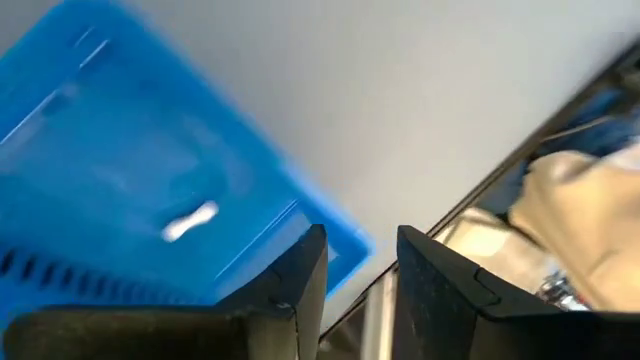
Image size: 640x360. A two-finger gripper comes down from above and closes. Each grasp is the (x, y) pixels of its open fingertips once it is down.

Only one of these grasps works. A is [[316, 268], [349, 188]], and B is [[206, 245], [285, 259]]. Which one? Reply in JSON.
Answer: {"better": "A", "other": "misses"}

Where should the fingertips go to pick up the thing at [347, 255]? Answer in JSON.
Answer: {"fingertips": [[303, 265], [324, 197]]}

